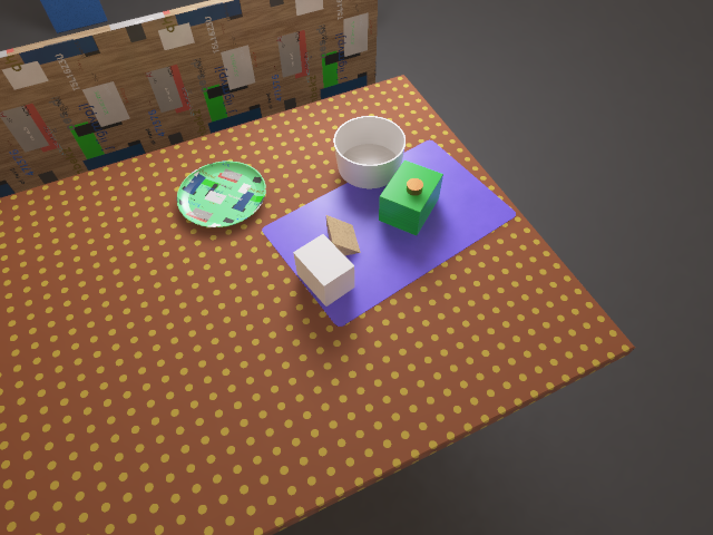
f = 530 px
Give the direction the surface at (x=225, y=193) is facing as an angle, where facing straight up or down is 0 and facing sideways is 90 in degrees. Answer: 0 degrees.
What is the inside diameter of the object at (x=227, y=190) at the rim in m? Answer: 0.157 m.
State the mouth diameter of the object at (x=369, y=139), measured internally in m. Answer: 0.126 m.
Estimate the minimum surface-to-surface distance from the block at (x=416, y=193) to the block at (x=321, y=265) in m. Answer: 0.121 m.
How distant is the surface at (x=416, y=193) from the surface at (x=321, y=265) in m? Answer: 0.208 m.
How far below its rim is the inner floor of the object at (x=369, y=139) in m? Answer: 0.062 m.
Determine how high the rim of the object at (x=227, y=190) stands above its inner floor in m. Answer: 0.010 m.
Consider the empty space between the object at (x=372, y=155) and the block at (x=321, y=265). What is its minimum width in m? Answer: 0.162 m.
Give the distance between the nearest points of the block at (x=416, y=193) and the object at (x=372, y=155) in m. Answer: 0.013 m.
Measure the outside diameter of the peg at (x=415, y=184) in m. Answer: 0.028 m.
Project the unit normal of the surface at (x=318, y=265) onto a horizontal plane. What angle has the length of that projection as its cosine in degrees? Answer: 90 degrees.
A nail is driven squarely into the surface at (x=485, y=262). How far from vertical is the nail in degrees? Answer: 0 degrees.
